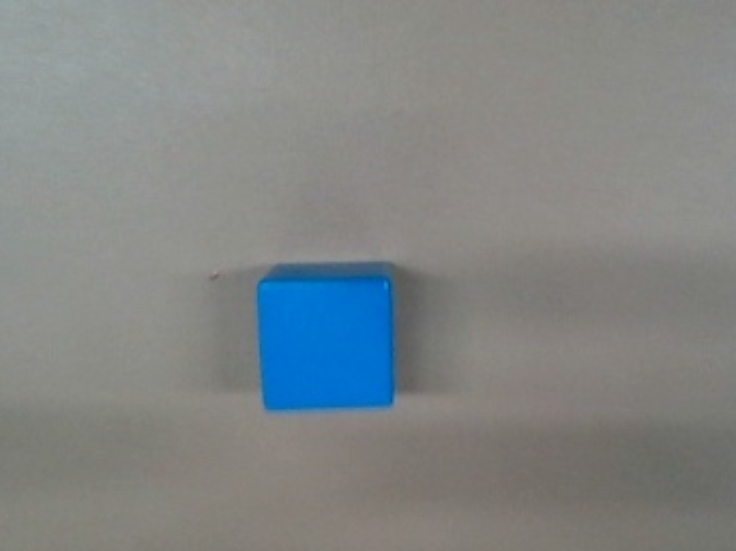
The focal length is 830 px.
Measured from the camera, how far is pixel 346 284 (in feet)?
1.012

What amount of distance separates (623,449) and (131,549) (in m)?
0.225

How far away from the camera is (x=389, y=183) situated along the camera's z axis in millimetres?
349

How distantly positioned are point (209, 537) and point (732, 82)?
0.301 metres

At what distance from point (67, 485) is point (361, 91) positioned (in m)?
0.213

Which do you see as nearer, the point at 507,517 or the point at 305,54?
the point at 305,54

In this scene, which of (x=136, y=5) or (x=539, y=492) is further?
(x=539, y=492)

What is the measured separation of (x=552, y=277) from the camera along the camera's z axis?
1.159 feet

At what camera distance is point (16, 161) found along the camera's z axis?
35.1 cm

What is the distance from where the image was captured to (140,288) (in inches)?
14.08

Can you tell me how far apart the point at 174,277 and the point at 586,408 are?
0.614 ft

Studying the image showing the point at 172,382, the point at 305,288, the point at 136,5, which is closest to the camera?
the point at 305,288

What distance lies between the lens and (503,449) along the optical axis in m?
0.365

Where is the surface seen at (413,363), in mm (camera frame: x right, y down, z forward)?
(20, 38, 360)

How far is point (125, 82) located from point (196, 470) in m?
0.166

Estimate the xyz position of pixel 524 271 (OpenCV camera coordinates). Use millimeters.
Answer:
(67, -2, 353)

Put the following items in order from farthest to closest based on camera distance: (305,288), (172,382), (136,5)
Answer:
(172,382), (136,5), (305,288)

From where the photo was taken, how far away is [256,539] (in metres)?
0.374

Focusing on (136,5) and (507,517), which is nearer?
(136,5)

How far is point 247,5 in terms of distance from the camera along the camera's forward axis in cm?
33.9

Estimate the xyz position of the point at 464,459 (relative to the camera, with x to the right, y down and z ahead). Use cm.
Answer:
(4.3, 8.3, 36.6)

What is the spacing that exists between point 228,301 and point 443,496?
0.421ft

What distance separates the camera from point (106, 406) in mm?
366
